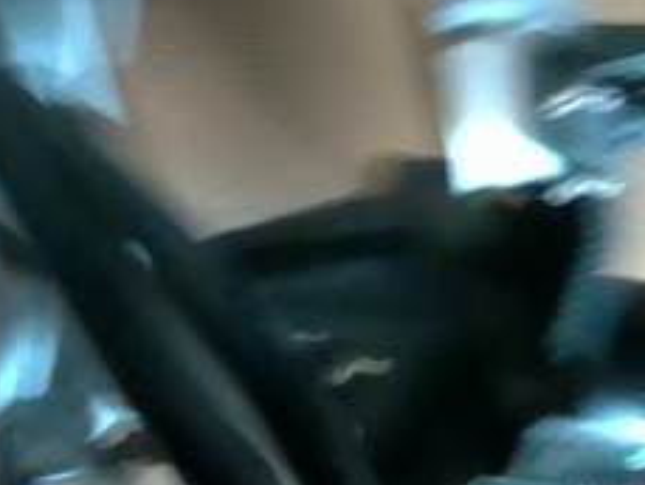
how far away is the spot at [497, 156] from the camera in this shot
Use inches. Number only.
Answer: 6.4
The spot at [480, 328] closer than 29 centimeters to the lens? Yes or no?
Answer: Yes
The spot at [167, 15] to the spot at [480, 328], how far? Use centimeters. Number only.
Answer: 27.8
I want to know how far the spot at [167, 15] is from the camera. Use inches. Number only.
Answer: 16.2
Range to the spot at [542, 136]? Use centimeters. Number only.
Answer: 16.5
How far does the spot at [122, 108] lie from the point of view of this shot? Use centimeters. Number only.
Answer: 38.4
